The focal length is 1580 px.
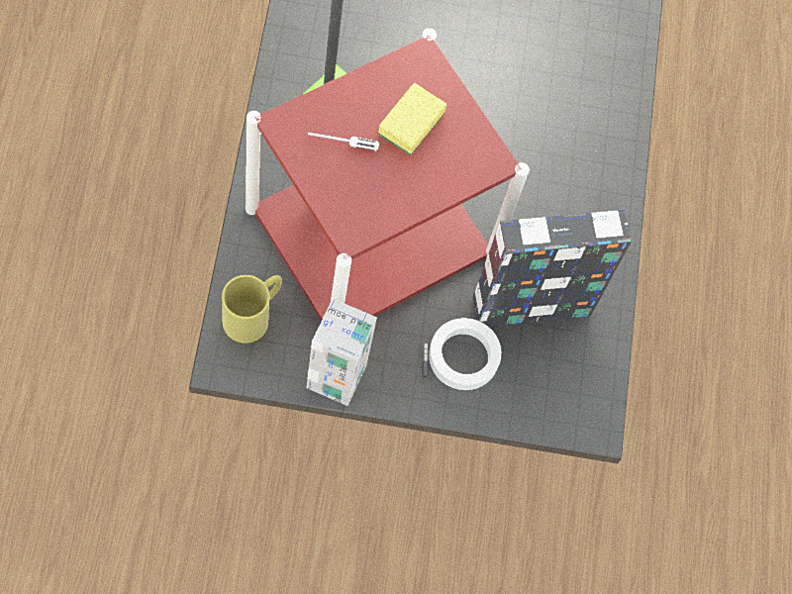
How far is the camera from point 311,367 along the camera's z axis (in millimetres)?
2316

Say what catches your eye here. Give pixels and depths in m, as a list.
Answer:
- sponge [412,119]: 2.229 m
- box [340,351]: 2.216 m

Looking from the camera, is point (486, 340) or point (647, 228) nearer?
point (486, 340)

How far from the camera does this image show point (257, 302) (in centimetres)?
243.4

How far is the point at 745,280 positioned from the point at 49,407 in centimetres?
154.9

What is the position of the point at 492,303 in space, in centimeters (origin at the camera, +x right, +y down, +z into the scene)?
(14.6, 1.0, 238.2)

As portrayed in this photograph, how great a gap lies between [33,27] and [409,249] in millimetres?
1510

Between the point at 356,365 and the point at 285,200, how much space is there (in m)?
0.377

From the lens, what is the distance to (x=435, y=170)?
2.232 metres

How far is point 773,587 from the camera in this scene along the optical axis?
3.263 m

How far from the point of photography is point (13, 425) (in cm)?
324.6

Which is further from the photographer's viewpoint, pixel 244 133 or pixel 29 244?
pixel 29 244

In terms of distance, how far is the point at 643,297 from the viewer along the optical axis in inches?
137.49

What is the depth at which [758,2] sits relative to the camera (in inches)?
150.72

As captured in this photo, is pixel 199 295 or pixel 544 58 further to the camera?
pixel 199 295

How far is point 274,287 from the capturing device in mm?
2418

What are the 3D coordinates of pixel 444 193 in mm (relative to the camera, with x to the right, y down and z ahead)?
(68, -146, 2219)

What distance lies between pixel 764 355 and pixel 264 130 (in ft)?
5.338
